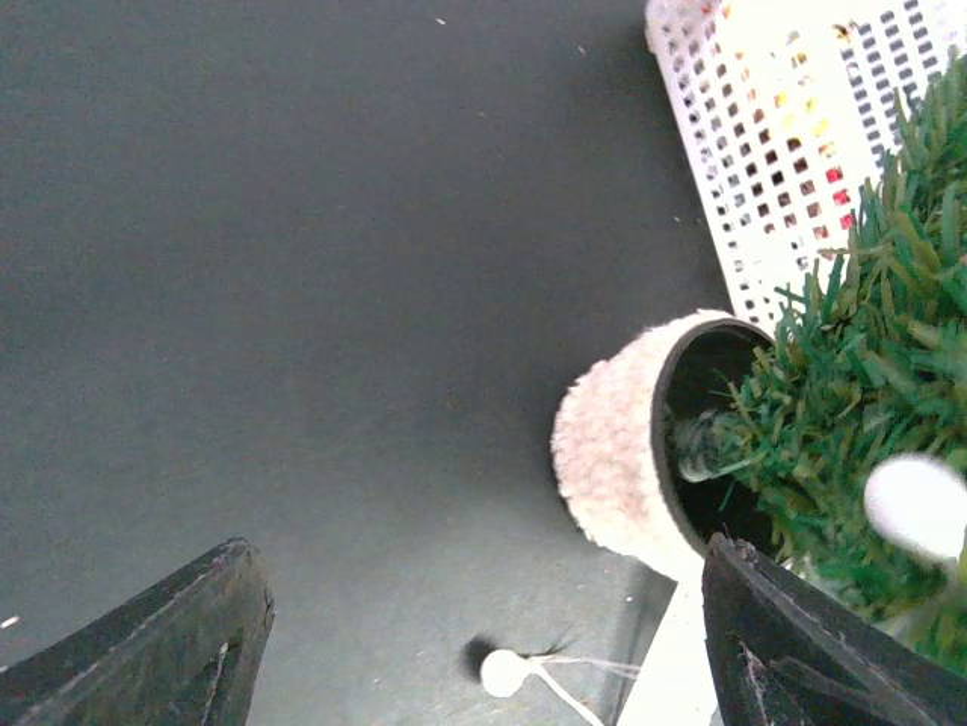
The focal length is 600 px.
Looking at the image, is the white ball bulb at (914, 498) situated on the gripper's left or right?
I'm going with right.
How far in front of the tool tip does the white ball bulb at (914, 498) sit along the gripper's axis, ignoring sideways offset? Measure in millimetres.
I'd say 11 millimetres.
